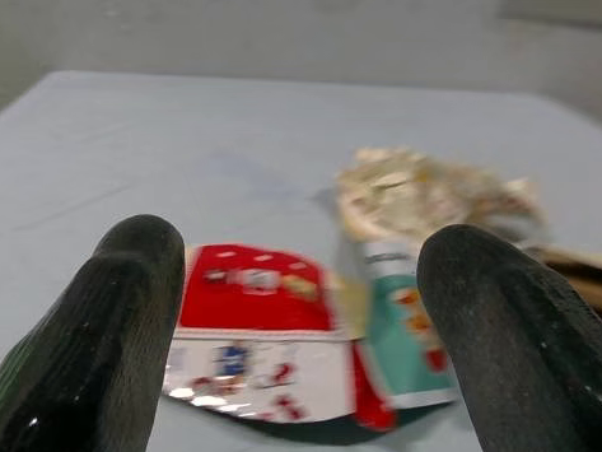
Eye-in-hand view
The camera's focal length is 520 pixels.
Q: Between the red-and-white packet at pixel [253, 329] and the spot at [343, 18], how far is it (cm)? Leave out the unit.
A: 71.6
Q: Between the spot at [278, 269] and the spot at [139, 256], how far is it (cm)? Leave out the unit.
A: 20.4
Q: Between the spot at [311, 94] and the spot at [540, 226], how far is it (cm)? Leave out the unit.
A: 50.3
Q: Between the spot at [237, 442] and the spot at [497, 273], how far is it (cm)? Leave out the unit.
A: 16.2
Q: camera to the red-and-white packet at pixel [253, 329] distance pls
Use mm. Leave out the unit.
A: 242
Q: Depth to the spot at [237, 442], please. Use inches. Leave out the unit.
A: 8.3
